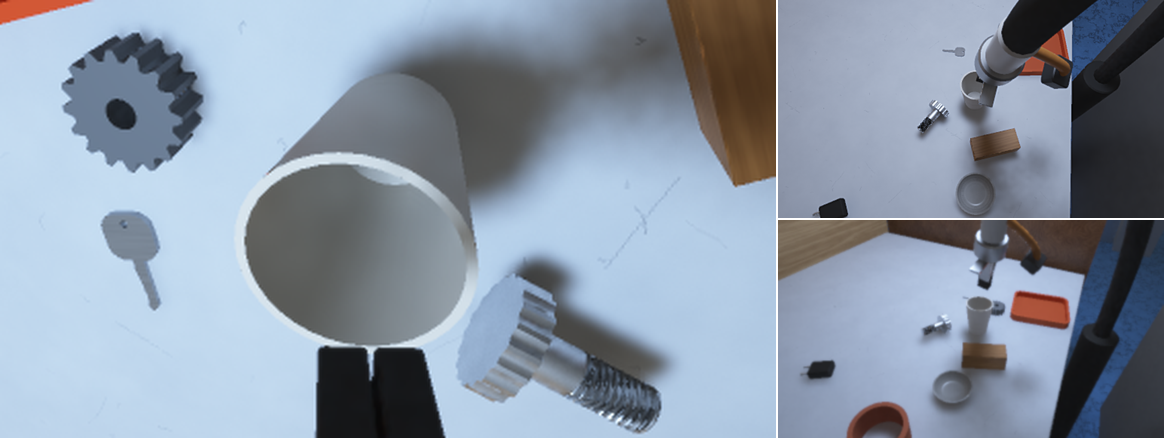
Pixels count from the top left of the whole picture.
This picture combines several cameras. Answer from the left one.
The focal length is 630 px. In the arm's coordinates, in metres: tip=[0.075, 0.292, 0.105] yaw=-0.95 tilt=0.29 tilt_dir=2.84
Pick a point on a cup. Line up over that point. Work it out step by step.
Cup: pixel (366, 222)
Spot straight below the gripper: (433, 104)
Error right in the image: about -0.018 m
Error up in the image: about -0.039 m
Image right, in the arm's axes = (cos(yaw), sin(yaw)) = (cos(-0.95), sin(-0.95)) = (0.582, -0.813)
Image up, in the arm's axes = (-sin(yaw), cos(yaw)) = (0.813, 0.582)
Move = error right * image right + error up * image up = -0.018 * (0.582, -0.813) + (-0.039) * (0.813, 0.582) = (-0.042, -0.008) m
Target = tip + move = (0.075, 0.292) + (-0.042, -0.008) = (0.033, 0.284) m
Length of the move = sqrt((-0.042)^2 + (-0.008)^2) = 0.043 m
Lined up already (within 0.02 m)? 0.043 >= 0.02, so no
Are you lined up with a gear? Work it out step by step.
Gear: pixel (145, 89)
Spot straight below the gripper: (433, 104)
Error right in the image: about -0.104 m
Error up in the image: about 0.001 m
Image right, in the arm's axes = (cos(yaw), sin(yaw)) = (cos(-0.95), sin(-0.95)) = (0.582, -0.813)
Image up, in the arm's axes = (-sin(yaw), cos(yaw)) = (0.813, 0.582)
Move = error right * image right + error up * image up = -0.104 * (0.582, -0.813) + 0.001 * (0.813, 0.582) = (-0.060, 0.085) m
Target = tip + move = (0.075, 0.292) + (-0.060, 0.085) = (0.015, 0.377) m
Length of the move = sqrt((-0.060)^2 + 0.085^2) = 0.104 m
Lined up (within 0.02 m)? 0.104 >= 0.02, so no
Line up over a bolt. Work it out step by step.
Bolt: pixel (520, 344)
Spot straight below the gripper: (433, 104)
Error right in the image: about 0.041 m
Error up in the image: about -0.070 m
Image right, in the arm's axes = (cos(yaw), sin(yaw)) = (cos(-0.95), sin(-0.95)) = (0.582, -0.813)
Image up, in the arm's axes = (-sin(yaw), cos(yaw)) = (0.813, 0.582)
Move = error right * image right + error up * image up = 0.041 * (0.582, -0.813) + (-0.070) * (0.813, 0.582) = (-0.033, -0.074) m
Target = tip + move = (0.075, 0.292) + (-0.033, -0.074) = (0.042, 0.218) m
Length of the move = sqrt((-0.033)^2 + (-0.074)^2) = 0.081 m
Lined up already (within 0.02 m)? 0.081 >= 0.02, so no
